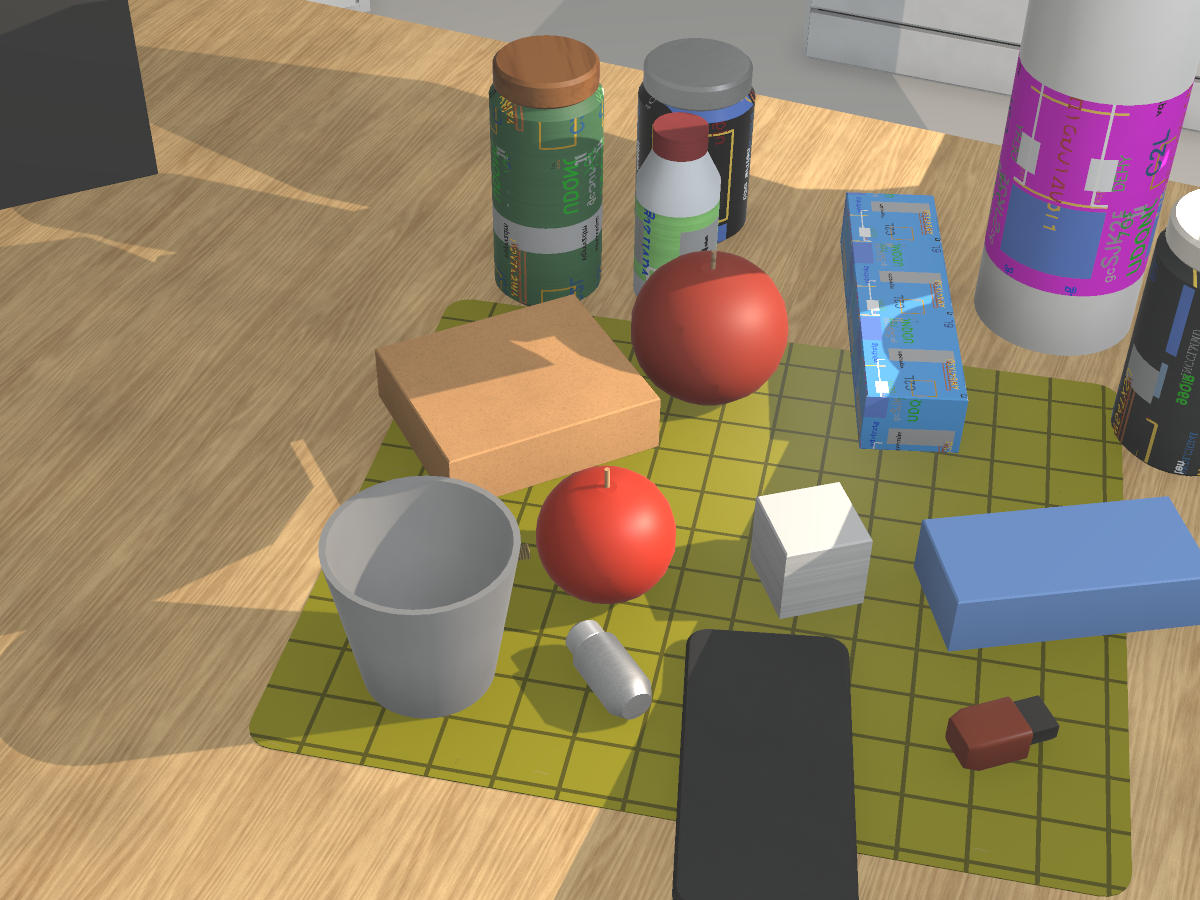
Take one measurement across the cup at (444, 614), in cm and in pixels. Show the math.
True span ~ 10.2 cm
Opposite edges: (394, 479), (477, 700)
Span in pixels = sqrt((477 - 394)**2 + (700 - 479)**2) = 236 px
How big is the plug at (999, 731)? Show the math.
True span ~ 4.6 cm
Opposite edges: (949, 745), (1054, 718)
Span in pixels = sqrt((1054 - 949)**2 + (745 - 718)**2) = 108 px
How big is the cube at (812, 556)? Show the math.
True span ~ 5.7 cm
Opposite edges: (799, 489), (823, 610)
Span in pixels = sqrt((823 - 799)**2 + (610 - 489)**2) = 123 px
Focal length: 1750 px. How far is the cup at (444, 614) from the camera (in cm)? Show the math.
Depth = focal length * true span / span in pixels = 1750 * 10.2 / 236 = 75.6 cm
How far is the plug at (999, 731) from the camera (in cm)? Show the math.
Depth = focal length * true span / span in pixels = 1750 * 4.6 / 108 = 74.5 cm
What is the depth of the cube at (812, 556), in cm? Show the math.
Depth = focal length * true span / span in pixels = 1750 * 5.7 / 123 = 81.1 cm
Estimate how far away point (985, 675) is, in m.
0.783
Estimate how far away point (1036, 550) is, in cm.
79.8
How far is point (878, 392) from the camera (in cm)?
87.9
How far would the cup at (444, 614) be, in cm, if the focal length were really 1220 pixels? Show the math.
Depth = focal length * true span / span in pixels = 1220 * 10.2 / 236 = 52.7 cm
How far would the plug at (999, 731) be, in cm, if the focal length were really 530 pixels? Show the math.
Depth = focal length * true span / span in pixels = 530 * 4.6 / 108 = 22.6 cm
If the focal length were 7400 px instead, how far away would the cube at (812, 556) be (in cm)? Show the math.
Depth = focal length * true span / span in pixels = 7400 * 5.7 / 123 = 342.9 cm
